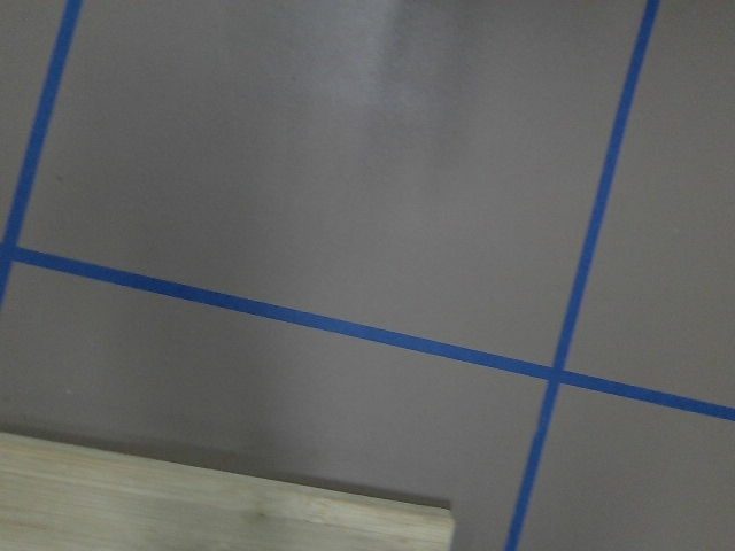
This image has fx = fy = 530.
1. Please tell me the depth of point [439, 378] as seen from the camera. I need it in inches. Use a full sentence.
Seen from the camera, point [439, 378] lies at a depth of 15.4in.
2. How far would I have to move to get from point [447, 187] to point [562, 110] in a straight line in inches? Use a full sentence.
A straight line from point [447, 187] to point [562, 110] would be 4.1in long.
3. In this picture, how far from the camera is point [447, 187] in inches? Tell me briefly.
The depth of point [447, 187] is 15.2in.
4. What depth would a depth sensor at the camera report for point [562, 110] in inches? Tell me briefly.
The z-distance from the camera to point [562, 110] is 15.5in.
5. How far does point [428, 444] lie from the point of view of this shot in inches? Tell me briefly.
Point [428, 444] has a depth from the camera of 15.5in.
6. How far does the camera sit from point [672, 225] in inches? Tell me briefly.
The scene depth at point [672, 225] is 16.1in.
